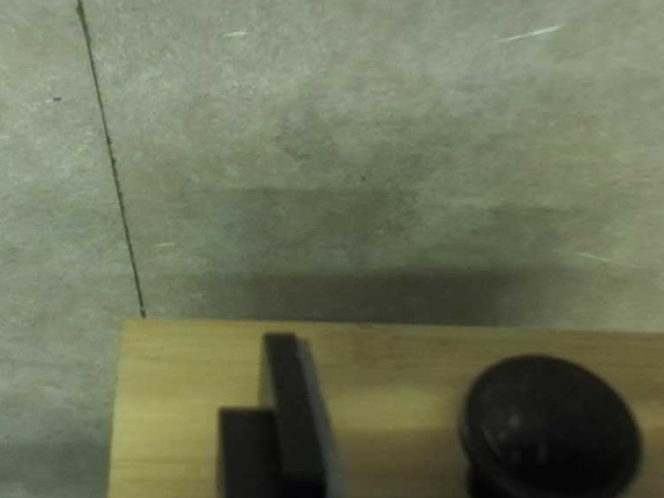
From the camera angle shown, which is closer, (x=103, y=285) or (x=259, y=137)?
(x=259, y=137)

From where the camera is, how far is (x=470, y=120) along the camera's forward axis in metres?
0.275

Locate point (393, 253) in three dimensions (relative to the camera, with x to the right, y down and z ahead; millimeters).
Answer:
(20, 2, 322)

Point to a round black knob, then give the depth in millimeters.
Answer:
(551, 429), 171 millimeters

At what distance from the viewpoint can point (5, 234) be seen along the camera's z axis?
299mm

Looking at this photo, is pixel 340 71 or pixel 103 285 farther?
pixel 103 285

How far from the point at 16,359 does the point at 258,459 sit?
26.6 centimetres

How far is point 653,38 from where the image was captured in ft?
0.841

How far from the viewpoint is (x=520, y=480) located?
0.543ft

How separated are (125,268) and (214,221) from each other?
4.0cm

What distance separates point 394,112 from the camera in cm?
26.9

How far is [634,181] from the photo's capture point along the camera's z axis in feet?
0.988

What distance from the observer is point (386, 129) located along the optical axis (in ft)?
0.901

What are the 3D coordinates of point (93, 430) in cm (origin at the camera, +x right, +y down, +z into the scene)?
(-11.0, 8.4, 41.9)

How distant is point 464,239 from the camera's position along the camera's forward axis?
318 millimetres

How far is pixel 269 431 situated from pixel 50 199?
18.2 centimetres

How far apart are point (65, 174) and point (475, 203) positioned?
0.415 ft

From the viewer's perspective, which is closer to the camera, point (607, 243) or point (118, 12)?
point (118, 12)
